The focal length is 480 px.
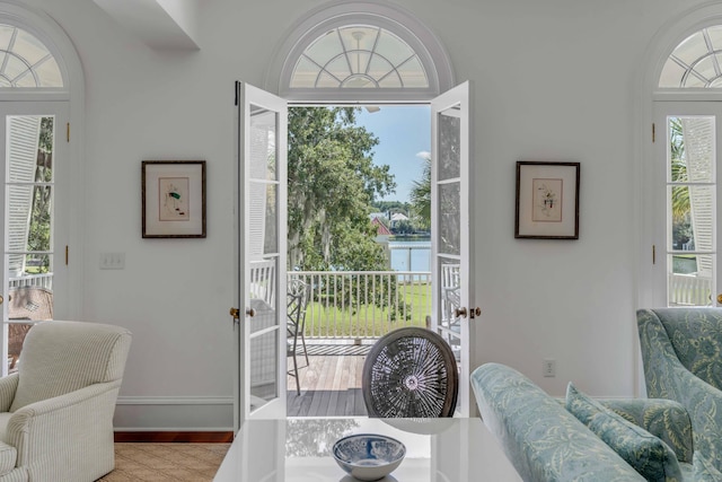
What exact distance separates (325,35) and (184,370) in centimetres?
248

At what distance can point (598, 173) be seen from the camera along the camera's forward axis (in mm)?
3250

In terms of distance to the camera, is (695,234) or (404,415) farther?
(695,234)

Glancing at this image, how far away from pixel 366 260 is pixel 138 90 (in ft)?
14.9

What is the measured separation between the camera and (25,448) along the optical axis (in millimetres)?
2168

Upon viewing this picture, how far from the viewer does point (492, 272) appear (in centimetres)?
325

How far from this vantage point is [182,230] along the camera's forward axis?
3217 mm

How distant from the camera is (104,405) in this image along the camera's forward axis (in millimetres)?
2602

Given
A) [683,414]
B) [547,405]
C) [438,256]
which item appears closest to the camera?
[547,405]

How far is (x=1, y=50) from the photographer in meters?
3.26

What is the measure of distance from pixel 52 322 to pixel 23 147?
1270 millimetres

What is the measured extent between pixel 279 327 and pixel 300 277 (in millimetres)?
2459

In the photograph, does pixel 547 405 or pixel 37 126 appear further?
pixel 37 126

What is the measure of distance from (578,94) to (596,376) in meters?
1.92

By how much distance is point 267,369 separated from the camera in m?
3.01

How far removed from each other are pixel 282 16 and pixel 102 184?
1.66m

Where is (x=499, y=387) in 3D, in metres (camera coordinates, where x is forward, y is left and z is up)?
(1.52, -0.44, -0.46)

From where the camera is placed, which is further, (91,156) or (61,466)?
(91,156)

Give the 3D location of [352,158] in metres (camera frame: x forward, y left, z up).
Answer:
(7.31, 0.13, 1.26)

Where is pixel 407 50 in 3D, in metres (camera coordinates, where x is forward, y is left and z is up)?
(3.29, -0.32, 1.31)

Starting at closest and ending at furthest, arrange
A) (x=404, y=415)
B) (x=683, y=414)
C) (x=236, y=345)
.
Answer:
(x=683, y=414)
(x=404, y=415)
(x=236, y=345)

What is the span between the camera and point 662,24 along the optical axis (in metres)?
3.24

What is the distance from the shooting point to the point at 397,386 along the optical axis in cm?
205
